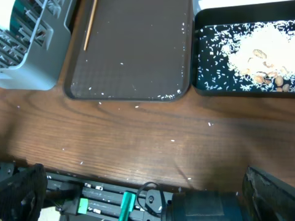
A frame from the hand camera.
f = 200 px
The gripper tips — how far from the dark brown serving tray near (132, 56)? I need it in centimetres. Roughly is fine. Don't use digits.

Forty centimetres

